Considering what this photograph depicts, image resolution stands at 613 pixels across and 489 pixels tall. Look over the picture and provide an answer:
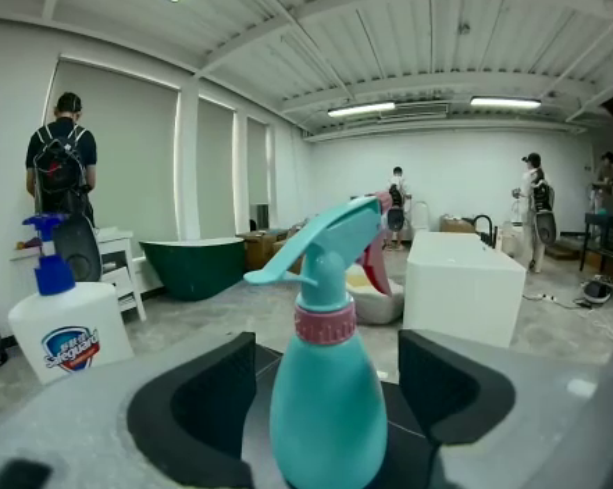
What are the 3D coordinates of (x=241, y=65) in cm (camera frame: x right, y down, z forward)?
(-97.3, -244.9, 231.7)

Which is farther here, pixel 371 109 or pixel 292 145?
pixel 292 145

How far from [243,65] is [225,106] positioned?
0.71 m

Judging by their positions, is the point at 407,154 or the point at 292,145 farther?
the point at 292,145

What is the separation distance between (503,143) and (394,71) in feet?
9.04

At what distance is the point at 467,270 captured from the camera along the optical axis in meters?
1.05

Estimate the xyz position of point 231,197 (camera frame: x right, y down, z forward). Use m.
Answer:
(-1.212, -0.736, 3.264)

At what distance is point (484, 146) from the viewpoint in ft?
9.98

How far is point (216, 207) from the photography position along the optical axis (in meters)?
3.03

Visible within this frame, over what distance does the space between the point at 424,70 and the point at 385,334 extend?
3.46 meters

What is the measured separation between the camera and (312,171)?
4911 millimetres

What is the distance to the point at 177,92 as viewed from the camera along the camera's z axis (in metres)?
2.16

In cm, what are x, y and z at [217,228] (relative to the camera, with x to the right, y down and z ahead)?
(-134.6, -23.2, 308.4)

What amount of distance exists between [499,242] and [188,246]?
2728 mm

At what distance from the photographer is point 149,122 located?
77.87 inches

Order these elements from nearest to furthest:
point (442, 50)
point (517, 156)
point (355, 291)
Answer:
point (355, 291) → point (442, 50) → point (517, 156)

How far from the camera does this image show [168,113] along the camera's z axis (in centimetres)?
215.8

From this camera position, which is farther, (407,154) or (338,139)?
(338,139)

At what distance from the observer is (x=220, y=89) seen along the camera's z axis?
2.63 metres

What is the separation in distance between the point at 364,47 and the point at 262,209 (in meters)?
3.11

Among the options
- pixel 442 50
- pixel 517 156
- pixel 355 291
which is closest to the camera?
pixel 355 291

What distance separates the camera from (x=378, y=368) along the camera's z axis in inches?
43.24

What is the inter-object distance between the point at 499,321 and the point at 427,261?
64.1 centimetres
